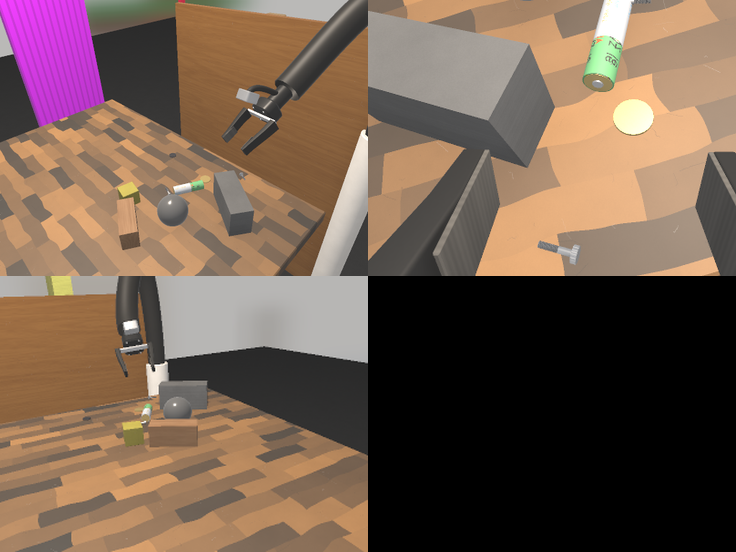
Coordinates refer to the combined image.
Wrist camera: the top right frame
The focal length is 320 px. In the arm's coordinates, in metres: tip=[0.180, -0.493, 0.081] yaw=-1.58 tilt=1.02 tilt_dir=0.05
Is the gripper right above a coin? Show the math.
Coin: pixel (633, 118)
Where the gripper would land, going straight down: (611, 226)
Offset right in the picture ≈ 0.015 m
Offset up in the picture ≈ 0.067 m
Picture right, in the arm's axes = (cos(yaw), sin(yaw)) = (cos(-1.58), sin(-1.58)) = (-0.009, -1.000)
Picture up, in the arm's axes = (-sin(yaw), cos(yaw)) = (1.000, -0.009)
Move = offset right × picture right + offset up × picture up = 0.015 × (-0.009, -1.000) + 0.067 × (1.000, -0.009) = (0.067, -0.016) m
Goal = tip + move = (0.180, -0.493) + (0.067, -0.016) = (0.247, -0.509) m
Distance to move = √(0.067² + (-0.016)²) = 0.069 m
Lined up (within 0.02 m)? 0.069 ≥ 0.02, so no
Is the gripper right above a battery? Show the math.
Battery: pixel (607, 44)
Where the gripper would land, going straight down: (611, 226)
Offset right in the picture ≈ 0.001 m
Offset up in the picture ≈ 0.112 m
Picture right, in the arm's axes = (cos(yaw), sin(yaw)) = (cos(-1.58), sin(-1.58)) = (-0.009, -1.000)
Picture up, in the arm's axes = (-sin(yaw), cos(yaw)) = (1.000, -0.009)
Move = offset right × picture right + offset up × picture up = 0.001 × (-0.009, -1.000) + 0.112 × (1.000, -0.009) = (0.112, -0.002) m
Goal = tip + move = (0.180, -0.493) + (0.112, -0.002) = (0.292, -0.495) m
Distance to move = √(0.112² + (-0.002)²) = 0.112 m
Lined up (within 0.02 m)? 0.112 ≥ 0.02, so no
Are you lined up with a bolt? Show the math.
Bolt: pixel (562, 251)
Where the gripper would land, going straight down: (611, 226)
Offset right in the picture ≈ -0.026 m
Offset up in the picture ≈ -0.012 m
Picture right, in the arm's axes = (cos(yaw), sin(yaw)) = (cos(-1.58), sin(-1.58)) = (-0.009, -1.000)
Picture up, in the arm's axes = (-sin(yaw), cos(yaw)) = (1.000, -0.009)
Move = offset right × picture right + offset up × picture up = -0.026 × (-0.009, -1.000) + (-0.012) × (1.000, -0.009) = (-0.012, 0.026) m
Goal = tip + move = (0.180, -0.493) + (-0.012, 0.026) = (0.168, -0.467) m
Distance to move = √((-0.012)² + 0.026²) = 0.029 m
Lined up (within 0.02 m)? 0.029 ≥ 0.02, so no
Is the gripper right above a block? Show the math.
Block: pixel (437, 82)
Where the gripper would land, going straight down: (611, 226)
Offset right in the picture ≈ -0.081 m
Offset up in the picture ≈ 0.059 m
Picture right, in the arm's axes = (cos(yaw), sin(yaw)) = (cos(-1.58), sin(-1.58)) = (-0.009, -1.000)
Picture up, in the arm's axes = (-sin(yaw), cos(yaw)) = (1.000, -0.009)
Move = offset right × picture right + offset up × picture up = -0.081 × (-0.009, -1.000) + 0.059 × (1.000, -0.009) = (0.060, 0.080) m
Goal = tip + move = (0.180, -0.493) + (0.060, 0.080) = (0.240, -0.413) m
Distance to move = √(0.060² + 0.080²) = 0.100 m
Lined up (within 0.02 m)? 0.100 ≥ 0.02, so no
